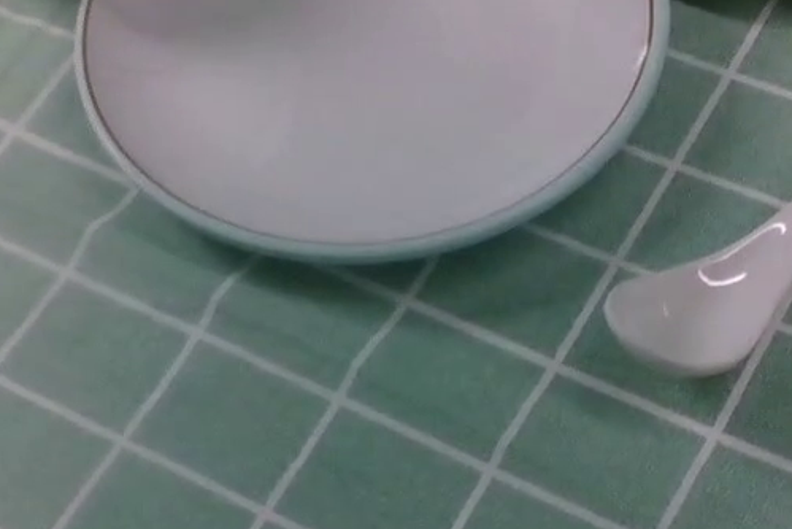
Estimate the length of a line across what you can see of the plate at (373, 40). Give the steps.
Actual size ≈ 18.1 cm
Edges: (78, 45), (665, 45)
Apparent size = 665 - 78 = 587 px
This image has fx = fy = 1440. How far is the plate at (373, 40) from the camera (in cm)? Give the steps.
Depth = focal length * actual size / apparent size = 1440 * 18.1 / 587 = 44.4 cm
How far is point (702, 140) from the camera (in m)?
0.438
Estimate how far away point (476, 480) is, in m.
0.389
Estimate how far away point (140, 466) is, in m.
0.399
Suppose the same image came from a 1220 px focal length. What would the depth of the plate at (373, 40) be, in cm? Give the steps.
Depth = focal length * actual size / apparent size = 1220 * 18.1 / 587 = 37.6 cm
